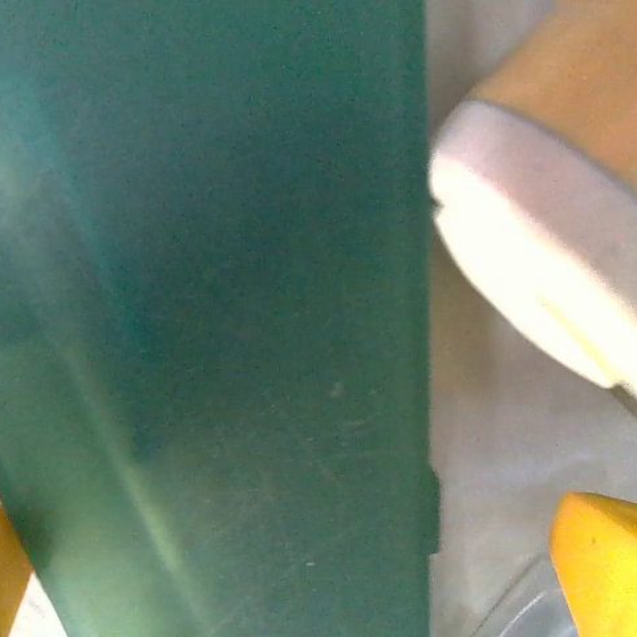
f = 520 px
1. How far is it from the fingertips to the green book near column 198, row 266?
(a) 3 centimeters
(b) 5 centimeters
b
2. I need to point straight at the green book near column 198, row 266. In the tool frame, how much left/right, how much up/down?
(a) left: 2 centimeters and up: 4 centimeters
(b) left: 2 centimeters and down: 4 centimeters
a
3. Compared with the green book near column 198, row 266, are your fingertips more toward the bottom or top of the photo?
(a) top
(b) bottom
b
